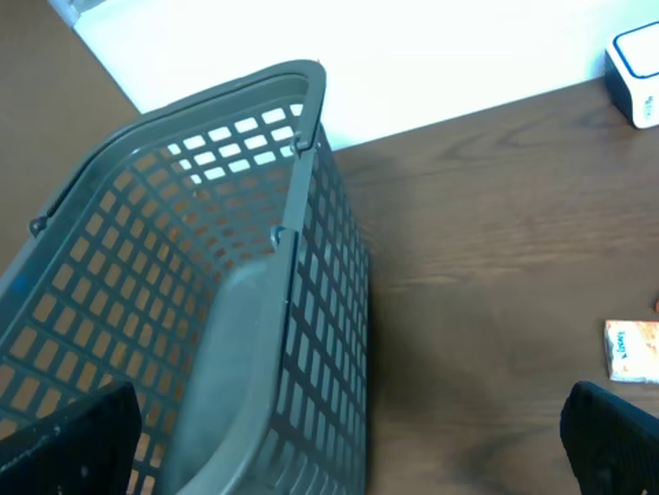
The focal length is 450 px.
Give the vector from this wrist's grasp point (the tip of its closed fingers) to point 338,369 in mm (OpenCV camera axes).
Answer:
(5, 61, 252)

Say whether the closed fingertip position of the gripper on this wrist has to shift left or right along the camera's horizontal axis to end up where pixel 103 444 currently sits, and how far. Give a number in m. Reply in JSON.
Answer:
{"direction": "left", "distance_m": 0.045}

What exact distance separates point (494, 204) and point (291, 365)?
0.437 metres

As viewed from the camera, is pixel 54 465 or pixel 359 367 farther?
pixel 359 367

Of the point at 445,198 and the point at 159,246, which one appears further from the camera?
the point at 445,198

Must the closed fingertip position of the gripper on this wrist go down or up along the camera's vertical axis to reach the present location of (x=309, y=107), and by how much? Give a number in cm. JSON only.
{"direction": "up", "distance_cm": 15.1}

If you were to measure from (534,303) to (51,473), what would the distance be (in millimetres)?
489

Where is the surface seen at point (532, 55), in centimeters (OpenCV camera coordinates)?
(31.2, -29.5, 67.0)

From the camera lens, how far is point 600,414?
3.12 inches

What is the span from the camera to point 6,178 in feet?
1.828

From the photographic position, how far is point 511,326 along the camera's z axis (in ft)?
1.548

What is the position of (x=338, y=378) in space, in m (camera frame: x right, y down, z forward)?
(0.007, 0.102, 0.346)

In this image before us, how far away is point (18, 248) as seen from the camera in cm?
55.4

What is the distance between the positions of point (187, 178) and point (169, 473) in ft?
1.102

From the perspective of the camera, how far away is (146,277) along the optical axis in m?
0.530

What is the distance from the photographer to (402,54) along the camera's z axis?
0.690m

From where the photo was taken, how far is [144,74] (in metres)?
0.761

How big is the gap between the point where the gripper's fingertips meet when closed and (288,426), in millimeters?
163

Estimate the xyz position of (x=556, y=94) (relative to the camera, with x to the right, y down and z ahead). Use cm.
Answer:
(36.1, -24.3, 69.0)

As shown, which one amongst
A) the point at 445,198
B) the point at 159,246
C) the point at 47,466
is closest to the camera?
the point at 47,466

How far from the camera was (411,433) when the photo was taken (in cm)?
44.2

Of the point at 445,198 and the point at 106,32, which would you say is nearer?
the point at 445,198

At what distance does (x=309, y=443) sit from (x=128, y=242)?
1.161 feet

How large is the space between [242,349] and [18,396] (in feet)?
0.789

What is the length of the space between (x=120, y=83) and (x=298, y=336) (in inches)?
27.36

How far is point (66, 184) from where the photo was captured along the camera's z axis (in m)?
0.463

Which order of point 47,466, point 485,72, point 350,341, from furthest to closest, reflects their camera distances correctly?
point 485,72 > point 350,341 > point 47,466
